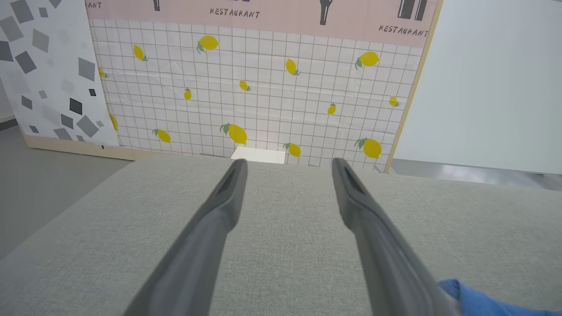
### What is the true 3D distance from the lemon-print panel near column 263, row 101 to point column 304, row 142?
roughly 25.1 centimetres

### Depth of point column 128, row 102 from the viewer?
Looks like 91.8 centimetres.

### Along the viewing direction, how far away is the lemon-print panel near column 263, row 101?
Depth: 87.0 centimetres.

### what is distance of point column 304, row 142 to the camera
Depth: 94.0 centimetres.

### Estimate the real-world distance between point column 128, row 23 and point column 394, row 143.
It comes to 115.5 centimetres.

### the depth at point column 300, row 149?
95.9 centimetres, roughly.

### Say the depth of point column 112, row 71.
85.6 centimetres, roughly.

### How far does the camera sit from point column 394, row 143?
Around 91.3 centimetres.

